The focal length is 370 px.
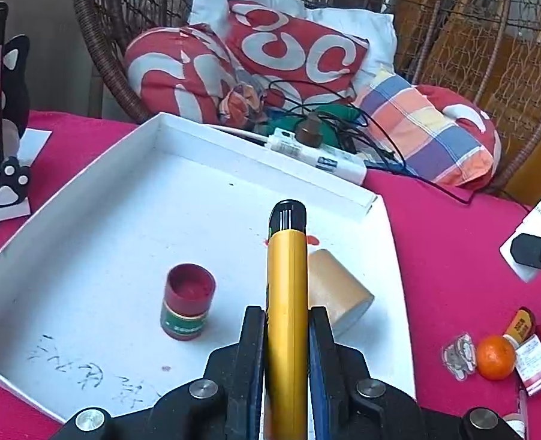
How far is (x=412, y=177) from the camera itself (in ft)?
1.867

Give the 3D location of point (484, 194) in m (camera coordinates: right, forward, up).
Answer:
(0.413, 0.627, 0.053)

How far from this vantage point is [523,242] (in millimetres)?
184

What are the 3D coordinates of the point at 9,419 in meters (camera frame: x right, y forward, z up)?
(-0.140, 0.138, -0.104)

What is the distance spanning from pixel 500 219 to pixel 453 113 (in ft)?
0.758

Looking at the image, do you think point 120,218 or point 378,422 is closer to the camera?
point 378,422

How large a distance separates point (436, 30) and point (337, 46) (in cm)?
31.5

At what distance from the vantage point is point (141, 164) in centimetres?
35.0

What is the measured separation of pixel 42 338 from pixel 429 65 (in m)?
1.062

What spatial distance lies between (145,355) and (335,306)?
0.122m

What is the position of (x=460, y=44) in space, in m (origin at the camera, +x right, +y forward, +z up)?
(0.515, 0.833, 0.487)

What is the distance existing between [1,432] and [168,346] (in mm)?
118

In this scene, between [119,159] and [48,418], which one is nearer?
[48,418]

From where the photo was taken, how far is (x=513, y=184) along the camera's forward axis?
2.653 feet

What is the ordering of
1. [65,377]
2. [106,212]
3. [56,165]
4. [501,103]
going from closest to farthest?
[65,377]
[106,212]
[56,165]
[501,103]

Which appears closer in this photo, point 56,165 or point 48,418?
point 48,418

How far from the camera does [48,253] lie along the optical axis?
22.4cm

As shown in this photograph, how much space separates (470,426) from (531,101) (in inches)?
33.98

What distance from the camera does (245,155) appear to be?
384 millimetres

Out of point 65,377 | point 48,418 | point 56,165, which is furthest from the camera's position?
point 56,165

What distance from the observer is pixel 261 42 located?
781mm

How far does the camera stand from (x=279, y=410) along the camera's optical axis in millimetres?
96

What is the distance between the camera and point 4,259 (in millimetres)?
174
